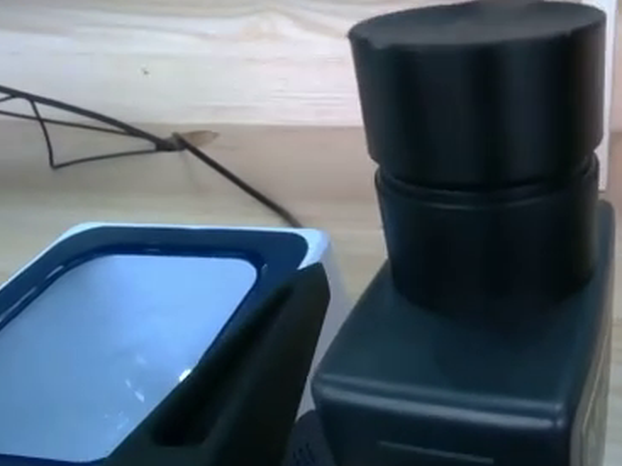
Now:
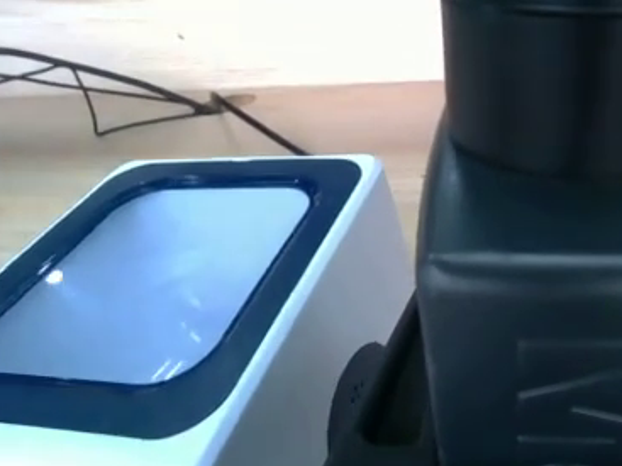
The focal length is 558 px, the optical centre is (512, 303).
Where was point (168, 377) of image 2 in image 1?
[112, 450]
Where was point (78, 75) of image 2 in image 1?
[36, 106]
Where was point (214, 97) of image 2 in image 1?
[175, 136]
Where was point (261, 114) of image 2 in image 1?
[222, 155]
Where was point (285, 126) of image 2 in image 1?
[245, 168]
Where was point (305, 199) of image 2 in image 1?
[253, 270]
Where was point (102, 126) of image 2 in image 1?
[58, 158]
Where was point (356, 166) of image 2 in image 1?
[303, 240]
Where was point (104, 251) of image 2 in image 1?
[51, 317]
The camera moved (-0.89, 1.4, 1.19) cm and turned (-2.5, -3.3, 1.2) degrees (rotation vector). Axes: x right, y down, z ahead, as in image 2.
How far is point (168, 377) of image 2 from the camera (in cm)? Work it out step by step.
Same point in image 1: (112, 450)
Lens distortion: small
With the camera's turn undone = (112, 450) rotated by (2.5, 3.3, -1.2) degrees = (165, 427)
Disparity in y = 427 − 377 = 50 px
Pixels from centre = 427 − 303 = 124 px
Depth = (focal length × move down − pixels from centre × move ahead) ÷ disparity = (558 × 1.4 − 124 × 1.19) ÷ 50 = (781.2 − 147.56) ÷ 50 = 633.64 ÷ 50 = 12.7 cm
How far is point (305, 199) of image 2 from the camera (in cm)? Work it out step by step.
Same point in image 1: (253, 270)
Lens distortion: small
With the camera's turn undone = (253, 270) rotated by (2.5, 3.3, -1.2) degrees = (289, 252)
Disparity in y = 252 − 199 = 53 px
Pixels from centre = 252 − 303 = -51 px
Depth = (focal length × move down − pixels from centre × move ahead) ÷ disparity = (558 × 1.4 − (-51) × 1.19) ÷ 53 = (781.2 − (-60.69)) ÷ 53 = 841.89 ÷ 53 = 15.9 cm
